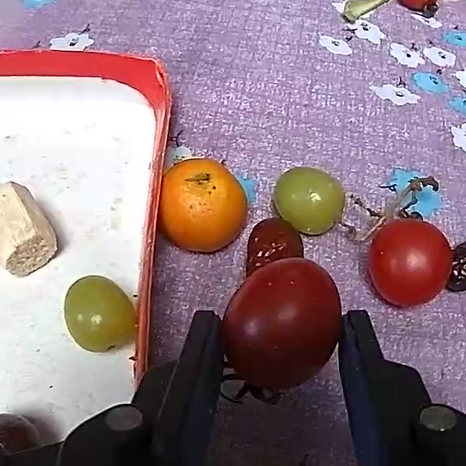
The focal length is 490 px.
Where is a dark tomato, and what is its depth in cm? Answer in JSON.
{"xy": [283, 321], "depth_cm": 10.9}
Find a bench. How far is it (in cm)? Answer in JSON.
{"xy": [273, 59], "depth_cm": 26.9}
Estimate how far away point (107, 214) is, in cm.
19.3
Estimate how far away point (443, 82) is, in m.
0.27
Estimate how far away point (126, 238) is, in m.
0.19
